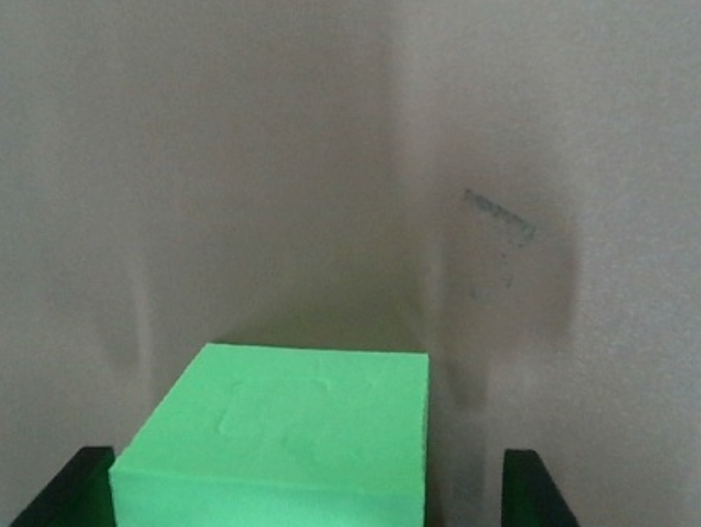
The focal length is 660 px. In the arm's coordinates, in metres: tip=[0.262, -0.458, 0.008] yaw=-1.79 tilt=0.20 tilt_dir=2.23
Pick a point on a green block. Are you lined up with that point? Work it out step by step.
Green block: at (268, 490)
Going straight down, the gripper lands at: (309, 487)
Gap right in the picture ≈ 0.001 m
Gap up in the picture ≈ 0.027 m
Picture right, in the arm's axes = (cos(yaw), sin(yaw)) = (cos(-1.79), sin(-1.79)) = (-0.217, -0.976)
Picture up, in the arm's axes = (-sin(yaw), cos(yaw)) = (0.976, -0.217)
Move = gap right * picture right + gap up * picture up = 0.001 * (-0.217, -0.976) + 0.027 * (0.976, -0.217) = (0.026, -0.007) m
Target = tip + move = (0.262, -0.458) + (0.026, -0.007) = (0.288, -0.465) m
Distance to move = sqrt(0.026^2 + (-0.007)^2) = 0.027 m
Lined up (within 0.02 m)? 0.027 >= 0.02, so no
